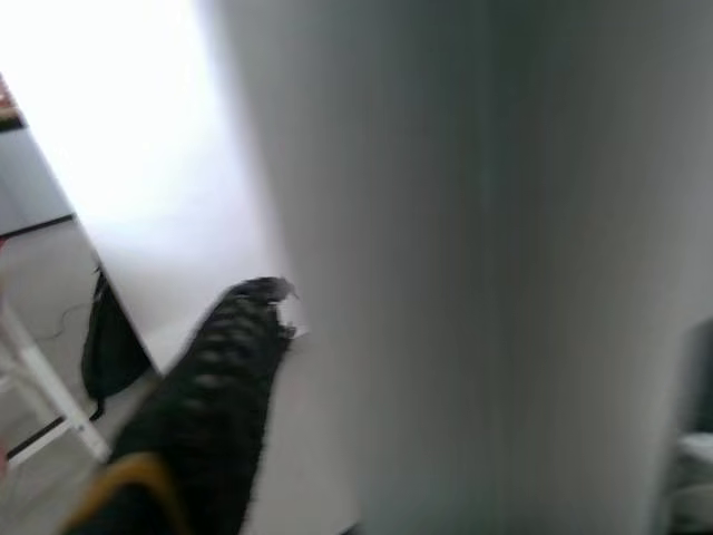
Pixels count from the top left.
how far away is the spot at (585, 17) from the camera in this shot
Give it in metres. 0.132
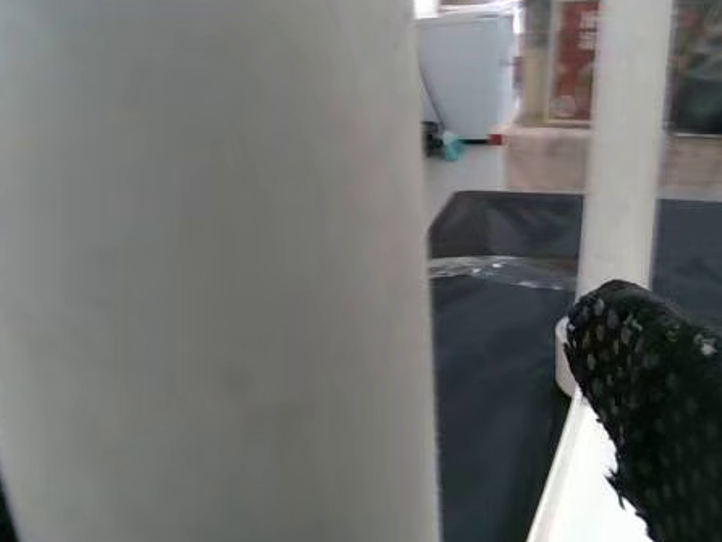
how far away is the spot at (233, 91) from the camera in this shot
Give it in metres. 0.048
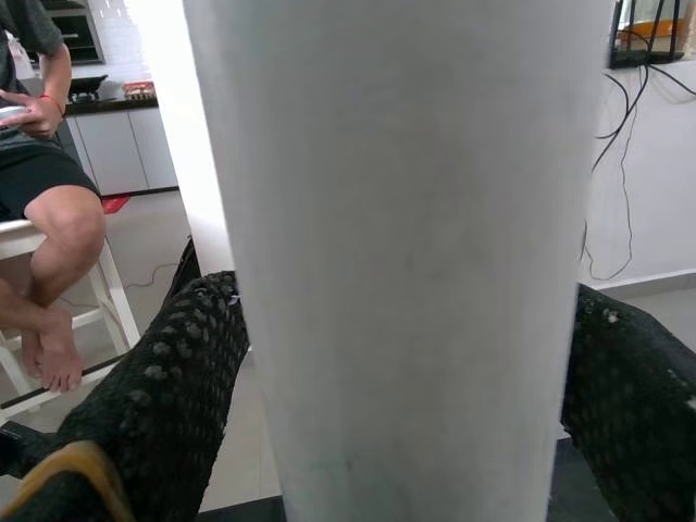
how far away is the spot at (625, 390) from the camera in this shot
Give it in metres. 0.063
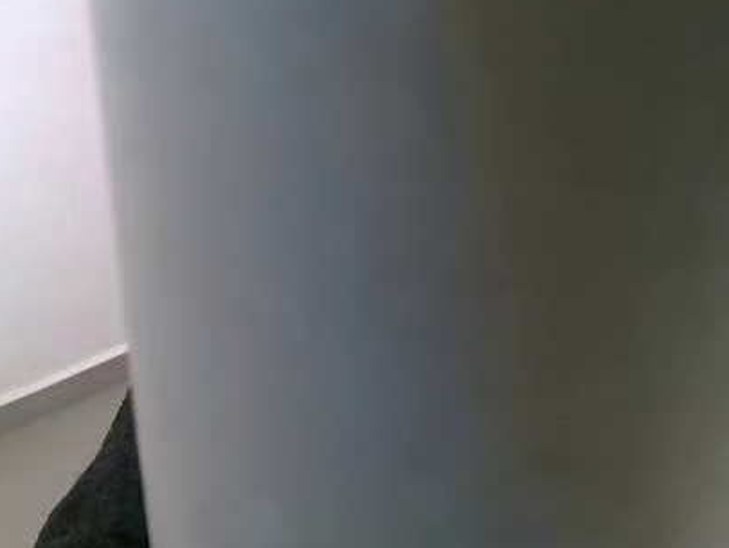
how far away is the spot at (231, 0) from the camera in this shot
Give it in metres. 0.051
